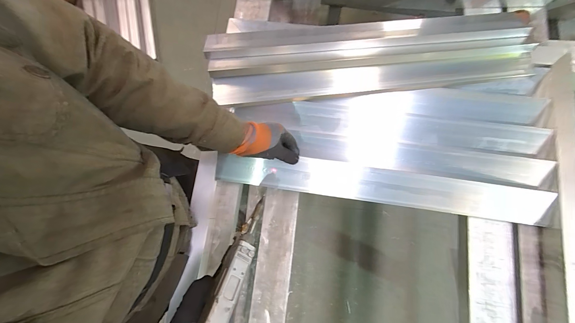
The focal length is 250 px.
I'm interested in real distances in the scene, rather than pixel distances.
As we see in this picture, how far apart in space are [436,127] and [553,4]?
2.842ft

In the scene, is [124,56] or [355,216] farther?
[355,216]

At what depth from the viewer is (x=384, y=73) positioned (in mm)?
599

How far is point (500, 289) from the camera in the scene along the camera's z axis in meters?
0.563

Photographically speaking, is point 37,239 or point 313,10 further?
point 313,10

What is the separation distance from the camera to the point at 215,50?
595 millimetres

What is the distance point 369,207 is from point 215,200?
0.908 m

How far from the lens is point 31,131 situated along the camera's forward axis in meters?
0.213

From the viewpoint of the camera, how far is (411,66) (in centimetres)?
60.2

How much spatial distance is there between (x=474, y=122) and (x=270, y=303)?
701mm

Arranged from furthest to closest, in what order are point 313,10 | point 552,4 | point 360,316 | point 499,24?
1. point 360,316
2. point 552,4
3. point 313,10
4. point 499,24

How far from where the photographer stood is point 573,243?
0.542m

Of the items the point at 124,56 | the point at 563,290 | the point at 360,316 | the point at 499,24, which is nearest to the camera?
the point at 124,56

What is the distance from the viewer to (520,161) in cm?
58.3

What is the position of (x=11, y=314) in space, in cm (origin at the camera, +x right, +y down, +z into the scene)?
(-18.9, 10.5, 17.4)

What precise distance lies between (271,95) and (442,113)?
41.0 centimetres

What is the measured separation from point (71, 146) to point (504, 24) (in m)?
0.853

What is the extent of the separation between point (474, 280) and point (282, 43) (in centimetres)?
69.3

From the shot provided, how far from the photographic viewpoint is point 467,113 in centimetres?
61.0

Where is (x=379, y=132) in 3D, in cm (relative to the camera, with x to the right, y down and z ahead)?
(21.8, -6.8, 60.4)

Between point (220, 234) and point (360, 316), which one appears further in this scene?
point (360, 316)

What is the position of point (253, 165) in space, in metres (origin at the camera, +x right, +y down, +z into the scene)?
(-0.073, 0.009, 0.552)

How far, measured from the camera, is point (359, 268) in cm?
128.6
